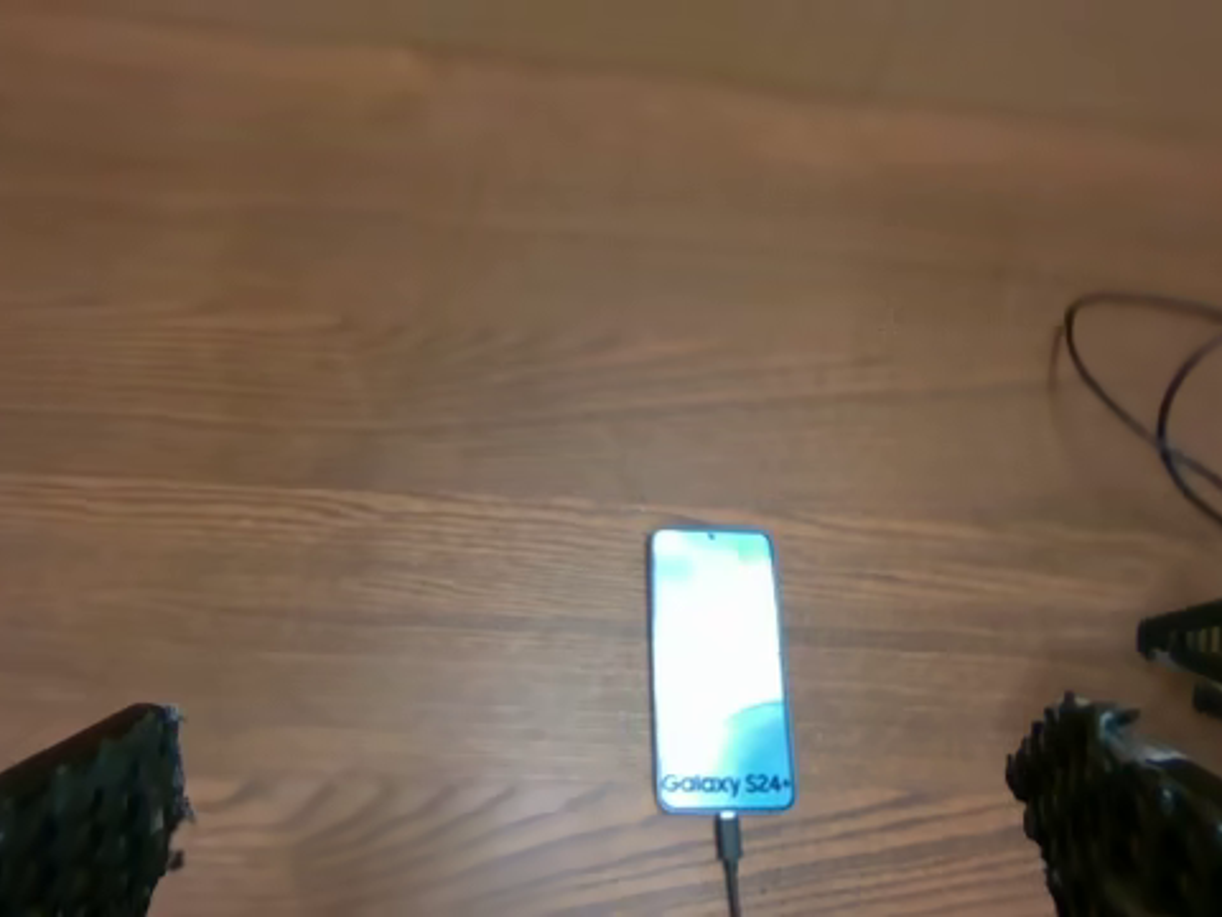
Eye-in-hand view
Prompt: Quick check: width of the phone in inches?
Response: Approximately 3.0 inches.

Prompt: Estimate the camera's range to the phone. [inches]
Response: 17.6 inches.

